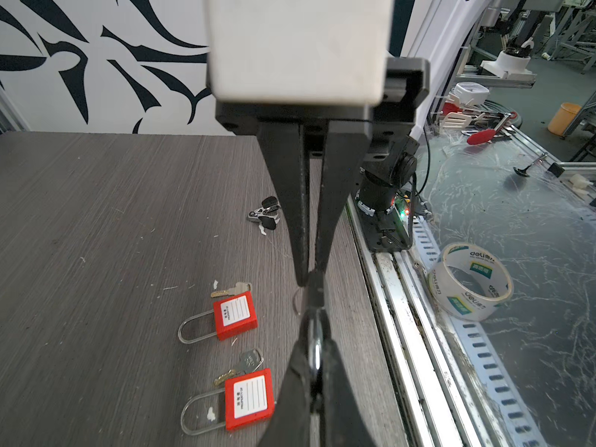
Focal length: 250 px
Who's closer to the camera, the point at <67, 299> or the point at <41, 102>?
The point at <67, 299>
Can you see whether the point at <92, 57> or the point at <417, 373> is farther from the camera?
The point at <92, 57>
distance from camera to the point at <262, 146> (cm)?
Around 10.9 cm
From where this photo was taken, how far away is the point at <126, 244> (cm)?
Around 39.1 cm
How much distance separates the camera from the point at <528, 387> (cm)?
Around 27.2 cm
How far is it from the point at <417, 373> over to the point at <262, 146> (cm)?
Around 30.2 cm
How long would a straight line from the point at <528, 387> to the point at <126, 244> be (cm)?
Around 54.7 cm
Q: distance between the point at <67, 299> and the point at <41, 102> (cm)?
Around 52.8 cm
